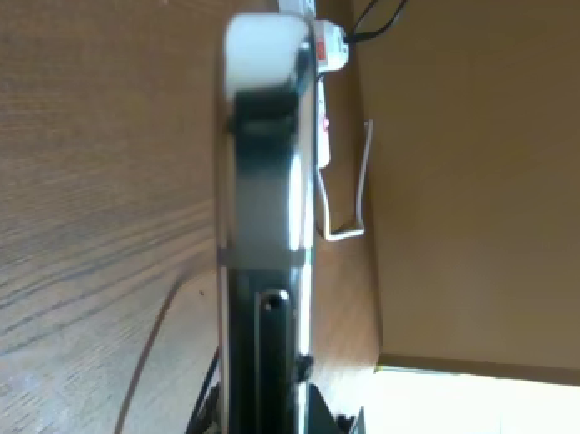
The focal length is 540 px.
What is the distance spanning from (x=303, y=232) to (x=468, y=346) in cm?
98.5

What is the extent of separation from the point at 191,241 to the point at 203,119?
0.304ft

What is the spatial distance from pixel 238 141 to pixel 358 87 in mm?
899

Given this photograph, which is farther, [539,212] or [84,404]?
[539,212]

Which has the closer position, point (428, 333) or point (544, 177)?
point (544, 177)

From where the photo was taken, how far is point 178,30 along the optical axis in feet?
1.222

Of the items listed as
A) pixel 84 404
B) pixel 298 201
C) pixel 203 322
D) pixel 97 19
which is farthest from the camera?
pixel 203 322

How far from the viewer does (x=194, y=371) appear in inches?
14.46

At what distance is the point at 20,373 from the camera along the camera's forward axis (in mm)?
229

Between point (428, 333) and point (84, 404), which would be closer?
point (84, 404)

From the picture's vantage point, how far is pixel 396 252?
0.972 m

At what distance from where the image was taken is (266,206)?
0.202ft

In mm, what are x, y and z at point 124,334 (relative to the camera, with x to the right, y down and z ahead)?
(-92, 65, 298)

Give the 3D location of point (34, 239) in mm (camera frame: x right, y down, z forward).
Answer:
(-115, 10, 240)

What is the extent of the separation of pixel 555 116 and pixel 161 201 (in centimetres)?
70.8

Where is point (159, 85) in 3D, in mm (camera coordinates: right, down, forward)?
(-84, -84, 346)

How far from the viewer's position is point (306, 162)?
0.204ft

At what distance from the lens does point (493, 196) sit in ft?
2.937

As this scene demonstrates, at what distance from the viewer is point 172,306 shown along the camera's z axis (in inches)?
13.64

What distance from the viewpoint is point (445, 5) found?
85.7 centimetres

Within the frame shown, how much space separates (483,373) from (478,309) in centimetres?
11.7

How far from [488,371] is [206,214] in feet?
2.460

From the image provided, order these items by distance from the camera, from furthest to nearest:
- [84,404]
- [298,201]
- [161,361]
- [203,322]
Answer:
[203,322]
[161,361]
[84,404]
[298,201]
